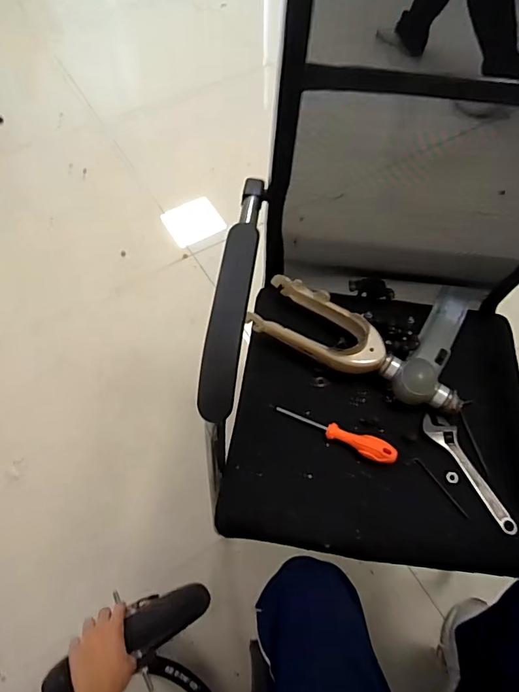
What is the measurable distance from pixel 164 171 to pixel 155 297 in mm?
482

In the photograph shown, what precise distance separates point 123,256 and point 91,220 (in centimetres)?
20.2

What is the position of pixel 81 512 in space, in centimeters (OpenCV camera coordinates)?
(-43.8, 40.9, 110.3)

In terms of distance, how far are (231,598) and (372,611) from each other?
31.3 centimetres

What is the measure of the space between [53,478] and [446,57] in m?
2.19

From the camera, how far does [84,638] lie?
2.200 feet

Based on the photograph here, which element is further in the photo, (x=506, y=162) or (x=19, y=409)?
(x=506, y=162)

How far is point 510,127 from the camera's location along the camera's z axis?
1833mm

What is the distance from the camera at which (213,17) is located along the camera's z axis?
7.692 feet

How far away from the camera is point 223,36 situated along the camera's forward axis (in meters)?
2.36

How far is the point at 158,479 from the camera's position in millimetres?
1137

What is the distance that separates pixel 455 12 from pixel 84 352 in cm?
196.4

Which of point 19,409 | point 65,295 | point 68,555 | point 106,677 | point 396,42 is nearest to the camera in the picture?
point 106,677

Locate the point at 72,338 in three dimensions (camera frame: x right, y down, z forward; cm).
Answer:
(-55.7, -2.2, 133.8)

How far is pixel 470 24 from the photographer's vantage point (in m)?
1.67

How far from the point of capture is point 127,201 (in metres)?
1.55

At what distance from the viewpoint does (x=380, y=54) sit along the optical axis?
220.1 centimetres

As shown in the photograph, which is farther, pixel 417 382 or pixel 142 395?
pixel 142 395

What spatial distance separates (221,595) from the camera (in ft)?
3.19

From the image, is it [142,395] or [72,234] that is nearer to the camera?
[142,395]

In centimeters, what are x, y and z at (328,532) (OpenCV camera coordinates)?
(9.7, 26.3, 63.4)

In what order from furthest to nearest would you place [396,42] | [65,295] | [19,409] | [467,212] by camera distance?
[396,42] → [467,212] → [65,295] → [19,409]

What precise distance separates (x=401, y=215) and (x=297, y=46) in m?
1.42
